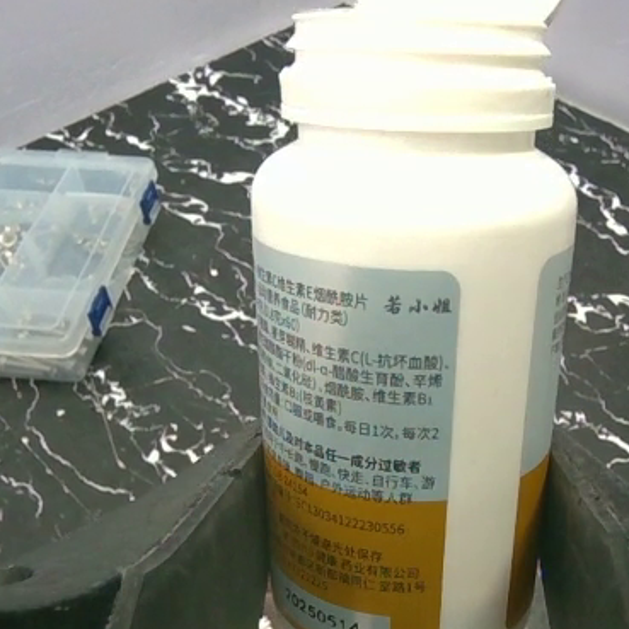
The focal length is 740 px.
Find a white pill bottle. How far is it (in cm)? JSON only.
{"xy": [411, 198], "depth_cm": 9.2}
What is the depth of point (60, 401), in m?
0.481
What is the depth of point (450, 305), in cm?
9.6
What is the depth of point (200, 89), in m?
0.741
